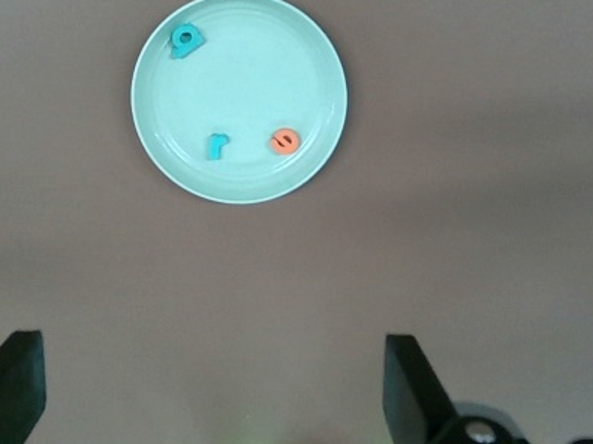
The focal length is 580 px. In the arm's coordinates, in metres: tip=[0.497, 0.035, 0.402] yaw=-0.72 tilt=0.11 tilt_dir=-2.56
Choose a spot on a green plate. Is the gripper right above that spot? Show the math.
Green plate: pixel (238, 97)
Going straight down, the gripper lands at: (254, 108)
Gap right in the picture: about -0.015 m
Gap up in the picture: about 0.011 m
Picture right, in the arm's axes = (cos(yaw), sin(yaw)) = (cos(-0.72), sin(-0.72)) = (0.752, -0.659)
Picture up, in the arm's axes = (-sin(yaw), cos(yaw)) = (0.659, 0.752)
Move = gap right * picture right + gap up * picture up = -0.015 * (0.752, -0.659) + 0.011 * (0.659, 0.752) = (-0.004, 0.018) m
New position = tip + move = (0.497, 0.035) + (-0.004, 0.018) = (0.493, 0.053) m
Distance to move = sqrt((-0.004)^2 + 0.018^2) = 0.018 m
Lined up (within 0.02 m)? 0.018 < 0.02, so yes
